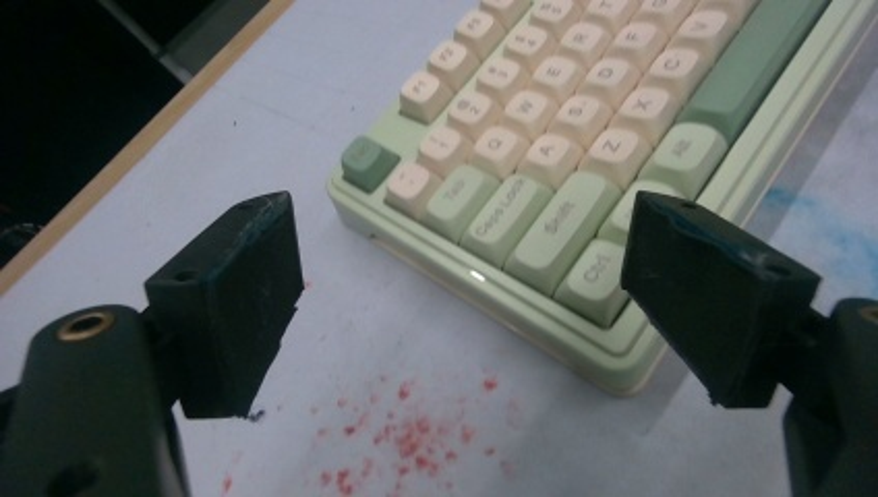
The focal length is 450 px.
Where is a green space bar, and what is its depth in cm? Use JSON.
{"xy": [723, 104], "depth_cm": 13.6}
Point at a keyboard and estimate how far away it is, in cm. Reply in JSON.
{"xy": [580, 102], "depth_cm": 15.7}
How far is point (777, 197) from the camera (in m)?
0.144
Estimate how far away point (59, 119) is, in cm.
131.8
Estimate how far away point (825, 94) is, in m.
0.147
